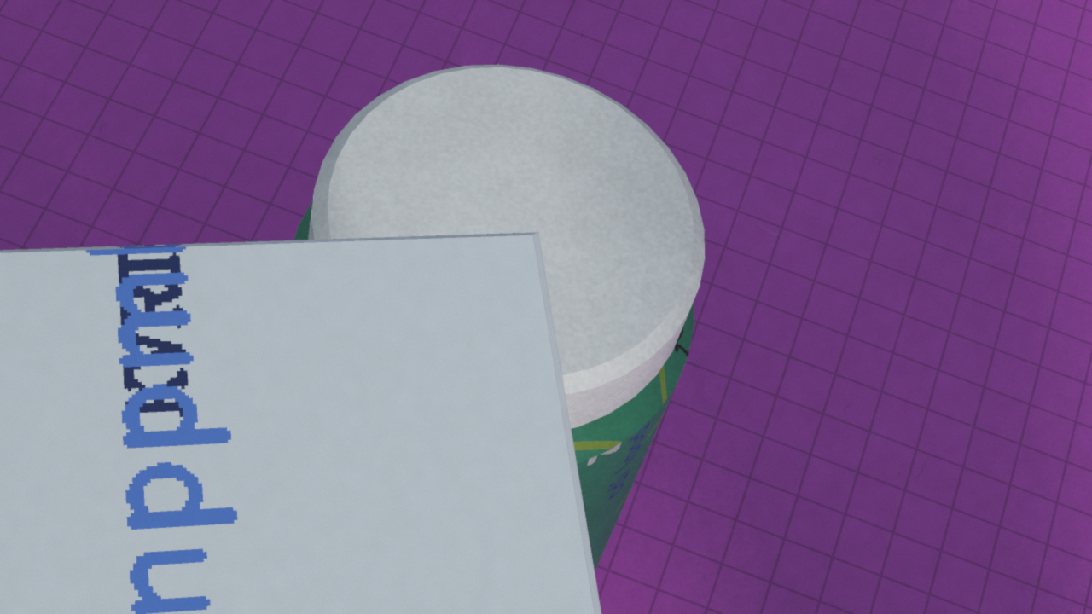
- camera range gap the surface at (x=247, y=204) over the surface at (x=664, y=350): 148 millimetres
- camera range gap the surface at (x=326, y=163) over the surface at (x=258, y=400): 121 millimetres
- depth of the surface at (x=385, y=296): 188 millimetres
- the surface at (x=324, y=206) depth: 297 millimetres
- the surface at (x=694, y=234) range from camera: 304 millimetres
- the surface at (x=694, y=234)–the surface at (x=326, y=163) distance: 52 millimetres
